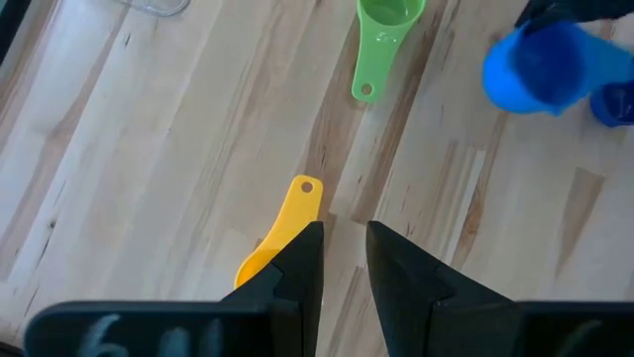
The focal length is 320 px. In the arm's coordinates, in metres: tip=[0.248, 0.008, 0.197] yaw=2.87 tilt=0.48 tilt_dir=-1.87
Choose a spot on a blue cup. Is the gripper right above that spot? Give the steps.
Blue cup: pixel (549, 65)
Where the gripper would land: (327, 228)
Gap right in the picture ≈ 0.186 m
Gap up in the picture ≈ 0.136 m
Picture right, in the arm's axes = (cos(yaw), sin(yaw)) = (cos(2.87), sin(2.87)) = (-0.963, 0.268)
Picture up, in the arm's axes = (-sin(yaw), cos(yaw)) = (-0.268, -0.963)
Move = gap right * picture right + gap up * picture up = 0.186 * (-0.963, 0.268) + 0.136 * (-0.268, -0.963) = (-0.216, -0.081) m
New position = tip + move = (0.248, 0.008) + (-0.216, -0.081) = (0.032, -0.073) m
Length of the move = sqrt((-0.216)^2 + (-0.081)^2) = 0.231 m
Lined up (within 0.02 m)? 0.231 >= 0.02, so no
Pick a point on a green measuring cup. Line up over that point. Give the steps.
Green measuring cup: pixel (388, 16)
Where the gripper would land: (327, 228)
Gap right in the picture ≈ 0.065 m
Gap up in the picture ≈ 0.219 m
Picture right, in the arm's axes = (cos(yaw), sin(yaw)) = (cos(2.87), sin(2.87)) = (-0.963, 0.268)
Picture up, in the arm's axes = (-sin(yaw), cos(yaw)) = (-0.268, -0.963)
Move = gap right * picture right + gap up * picture up = 0.065 * (-0.963, 0.268) + 0.219 * (-0.268, -0.963) = (-0.121, -0.193) m
New position = tip + move = (0.248, 0.008) + (-0.121, -0.193) = (0.127, -0.185) m
Length of the move = sqrt((-0.121)^2 + (-0.193)^2) = 0.228 m
Lined up before moving (within 0.02 m)? 0.228 >= 0.02, so no
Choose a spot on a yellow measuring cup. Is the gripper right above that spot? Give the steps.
Yellow measuring cup: pixel (298, 213)
Where the gripper would land: (327, 228)
Gap right in the picture ≈ -0.028 m
Gap up in the picture ≈ 0.013 m
Picture right, in the arm's axes = (cos(yaw), sin(yaw)) = (cos(2.87), sin(2.87)) = (-0.963, 0.268)
Picture up, in the arm's axes = (-sin(yaw), cos(yaw)) = (-0.268, -0.963)
Move = gap right * picture right + gap up * picture up = -0.028 * (-0.963, 0.268) + 0.013 * (-0.268, -0.963) = (0.023, -0.020) m
New position = tip + move = (0.248, 0.008) + (0.023, -0.020) = (0.271, -0.012) m
Length of the move = sqrt(0.023^2 + (-0.020)^2) = 0.030 m
Lined up (within 0.02 m)? 0.030 >= 0.02, so no
